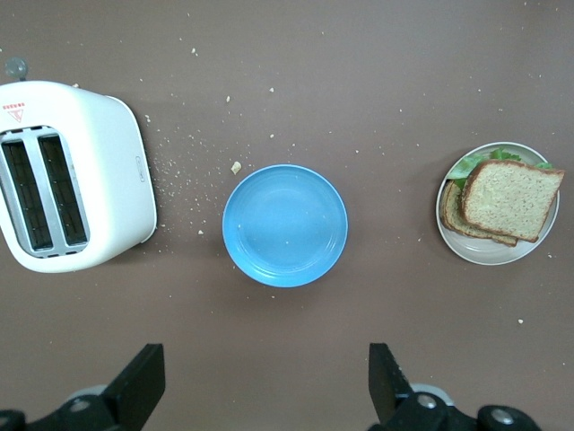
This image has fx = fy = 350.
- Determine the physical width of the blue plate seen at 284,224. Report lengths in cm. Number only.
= 20
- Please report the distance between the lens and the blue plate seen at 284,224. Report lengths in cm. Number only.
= 57
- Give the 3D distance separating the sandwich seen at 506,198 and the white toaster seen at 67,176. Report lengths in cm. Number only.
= 59
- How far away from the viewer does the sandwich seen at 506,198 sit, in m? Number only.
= 0.50
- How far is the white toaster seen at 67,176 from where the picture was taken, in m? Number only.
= 0.42
